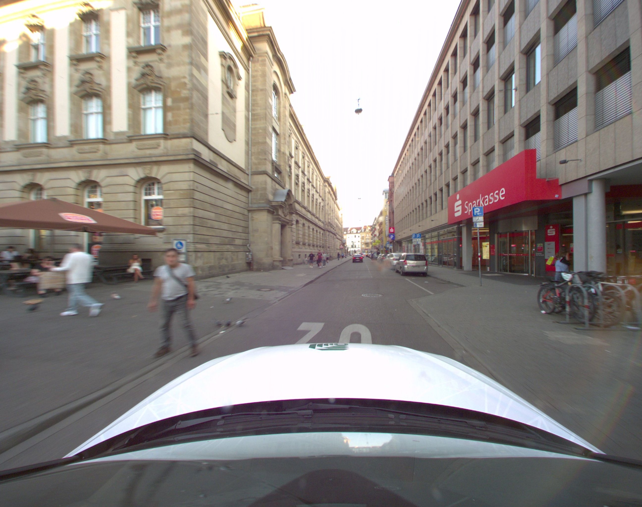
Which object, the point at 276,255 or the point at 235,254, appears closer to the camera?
the point at 235,254

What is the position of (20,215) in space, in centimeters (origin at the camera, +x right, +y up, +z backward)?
(-973, 116, -766)

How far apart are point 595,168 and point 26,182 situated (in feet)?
89.7

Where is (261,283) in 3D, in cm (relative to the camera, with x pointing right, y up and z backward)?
(-331, -161, -1247)

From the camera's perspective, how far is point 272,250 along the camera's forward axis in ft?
65.0

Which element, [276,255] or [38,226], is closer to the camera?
[38,226]

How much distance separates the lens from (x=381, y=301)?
25.2 feet

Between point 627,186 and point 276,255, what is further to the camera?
point 276,255

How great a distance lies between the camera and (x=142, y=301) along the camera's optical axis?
7.47 meters

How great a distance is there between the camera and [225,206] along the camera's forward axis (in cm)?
1576

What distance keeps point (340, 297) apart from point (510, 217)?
12.7 metres

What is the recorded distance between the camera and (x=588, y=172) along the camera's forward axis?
26.5ft

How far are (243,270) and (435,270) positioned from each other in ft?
49.1

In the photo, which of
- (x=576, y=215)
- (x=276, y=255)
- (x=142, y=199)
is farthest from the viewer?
(x=276, y=255)

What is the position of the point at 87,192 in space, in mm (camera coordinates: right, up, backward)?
(-14082, 3447, -14213)

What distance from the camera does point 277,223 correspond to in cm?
1983

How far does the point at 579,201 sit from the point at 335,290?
950cm

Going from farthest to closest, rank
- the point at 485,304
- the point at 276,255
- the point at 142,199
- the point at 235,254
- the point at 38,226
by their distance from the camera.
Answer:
the point at 276,255
the point at 235,254
the point at 142,199
the point at 38,226
the point at 485,304

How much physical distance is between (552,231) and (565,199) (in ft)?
12.2

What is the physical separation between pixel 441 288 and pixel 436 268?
12.2 meters

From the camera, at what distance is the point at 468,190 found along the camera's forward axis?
14.4 metres

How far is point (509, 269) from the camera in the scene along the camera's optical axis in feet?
48.4

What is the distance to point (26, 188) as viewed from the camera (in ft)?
47.2
